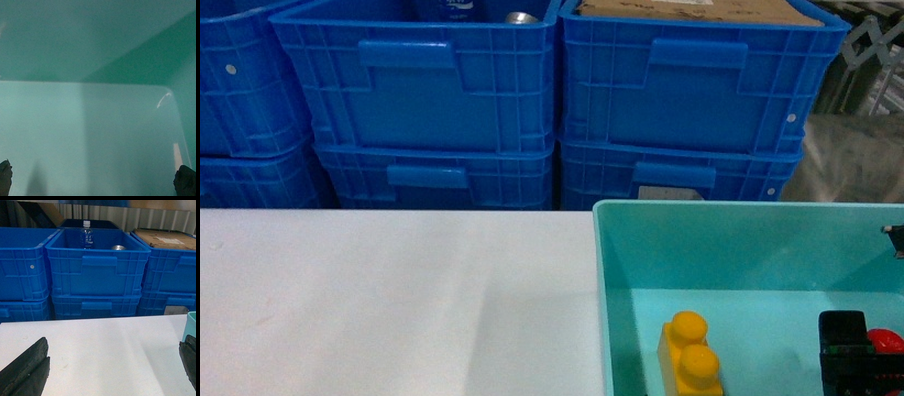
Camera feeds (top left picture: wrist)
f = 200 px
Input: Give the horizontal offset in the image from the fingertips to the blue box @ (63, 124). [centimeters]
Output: left: 1.8
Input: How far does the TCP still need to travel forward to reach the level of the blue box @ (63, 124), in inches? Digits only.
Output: 1.7
